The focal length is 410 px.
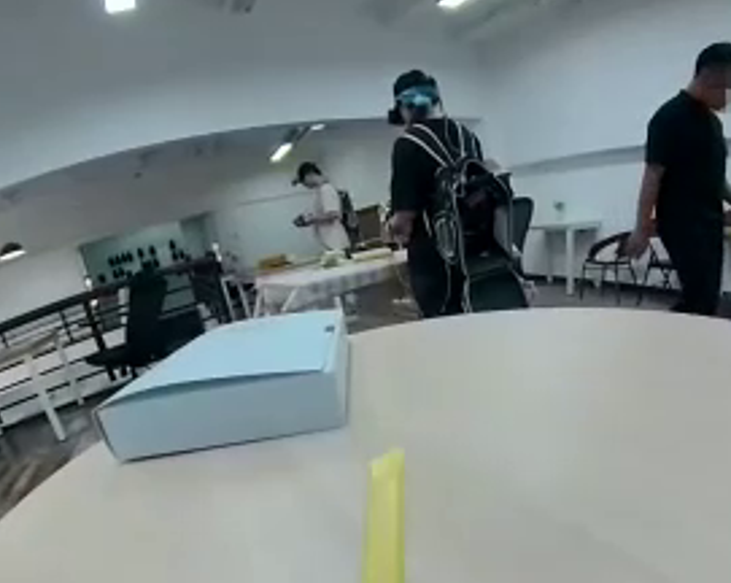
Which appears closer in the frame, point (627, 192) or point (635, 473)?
point (635, 473)

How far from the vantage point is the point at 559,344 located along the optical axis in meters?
0.514

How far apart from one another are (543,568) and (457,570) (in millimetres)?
45

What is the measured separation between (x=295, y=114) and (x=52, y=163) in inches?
94.55

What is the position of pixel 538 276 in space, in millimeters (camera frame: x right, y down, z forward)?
(2418, -289, 5587)

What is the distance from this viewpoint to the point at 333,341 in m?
0.452

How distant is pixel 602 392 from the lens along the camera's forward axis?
34.5cm

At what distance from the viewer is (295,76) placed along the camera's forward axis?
437.4 cm

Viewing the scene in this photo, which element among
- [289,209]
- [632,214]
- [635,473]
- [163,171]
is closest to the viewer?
[635,473]

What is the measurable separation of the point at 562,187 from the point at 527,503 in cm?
548.4

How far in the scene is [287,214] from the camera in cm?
669.1

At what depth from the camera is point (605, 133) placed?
4.169 m

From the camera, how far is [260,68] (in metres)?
4.185

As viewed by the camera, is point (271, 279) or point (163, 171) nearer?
point (271, 279)

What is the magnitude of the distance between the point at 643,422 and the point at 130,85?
461.6cm

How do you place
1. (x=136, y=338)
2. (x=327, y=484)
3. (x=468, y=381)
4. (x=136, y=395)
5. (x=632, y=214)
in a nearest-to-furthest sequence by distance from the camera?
(x=327, y=484), (x=136, y=395), (x=468, y=381), (x=136, y=338), (x=632, y=214)

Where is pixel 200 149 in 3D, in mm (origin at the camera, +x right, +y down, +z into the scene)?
(-2407, -2184, 6036)

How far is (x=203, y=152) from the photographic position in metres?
6.074

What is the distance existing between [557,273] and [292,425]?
5.551 meters

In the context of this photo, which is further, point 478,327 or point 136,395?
point 478,327

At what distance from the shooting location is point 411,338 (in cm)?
65.1

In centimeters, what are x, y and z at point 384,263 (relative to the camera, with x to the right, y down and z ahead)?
(9.4, -14.5, 210.3)

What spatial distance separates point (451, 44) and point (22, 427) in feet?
20.996
